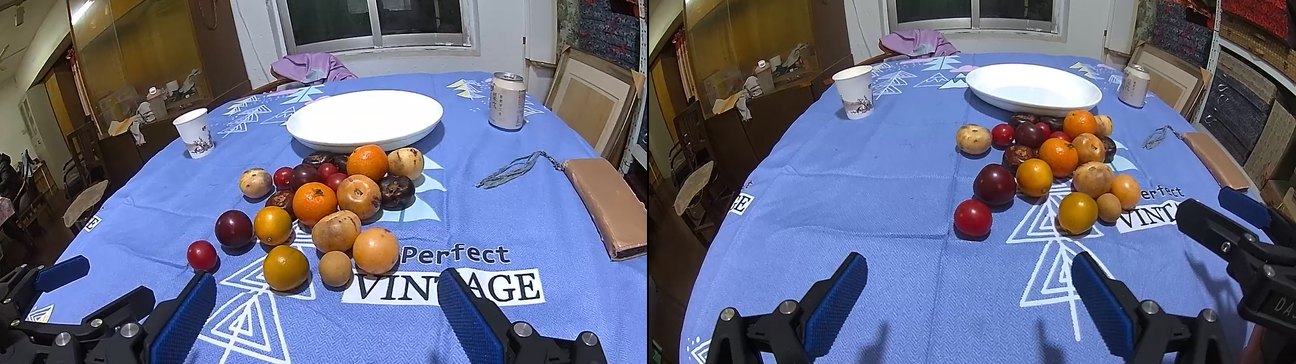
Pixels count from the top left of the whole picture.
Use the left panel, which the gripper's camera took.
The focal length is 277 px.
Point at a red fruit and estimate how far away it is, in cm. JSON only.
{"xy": [202, 254], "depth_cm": 24.3}
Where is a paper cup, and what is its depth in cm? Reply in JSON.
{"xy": [194, 132], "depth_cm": 47.1}
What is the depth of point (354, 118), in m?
0.495
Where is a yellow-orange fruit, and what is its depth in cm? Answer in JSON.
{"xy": [286, 267], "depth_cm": 20.8}
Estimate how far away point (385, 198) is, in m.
0.281
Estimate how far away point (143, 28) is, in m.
1.093
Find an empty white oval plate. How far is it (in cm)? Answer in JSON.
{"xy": [364, 119], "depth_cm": 48.2}
